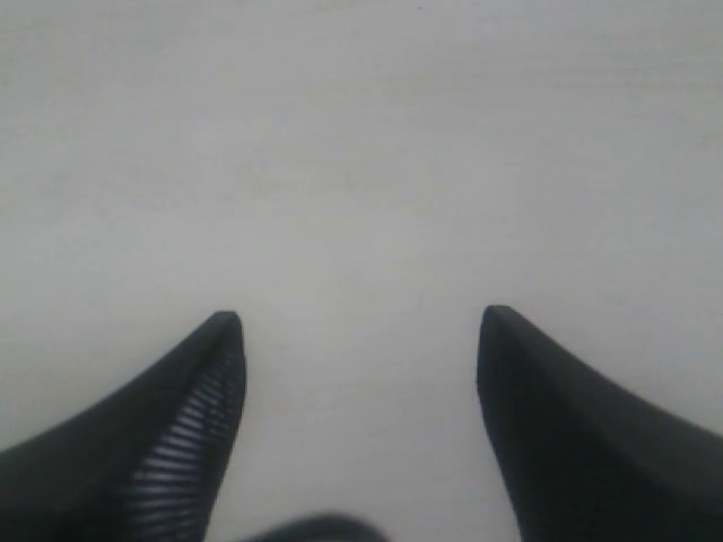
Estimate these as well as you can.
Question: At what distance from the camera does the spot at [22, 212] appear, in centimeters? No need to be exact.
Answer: 20 centimeters

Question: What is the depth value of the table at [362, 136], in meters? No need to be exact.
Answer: 0.18 meters

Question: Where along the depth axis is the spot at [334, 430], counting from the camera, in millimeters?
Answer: 165 millimeters

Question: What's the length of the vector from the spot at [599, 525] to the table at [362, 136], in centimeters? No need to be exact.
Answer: 14 centimeters

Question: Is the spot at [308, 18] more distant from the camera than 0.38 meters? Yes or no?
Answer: no

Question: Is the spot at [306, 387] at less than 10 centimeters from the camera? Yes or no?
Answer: no

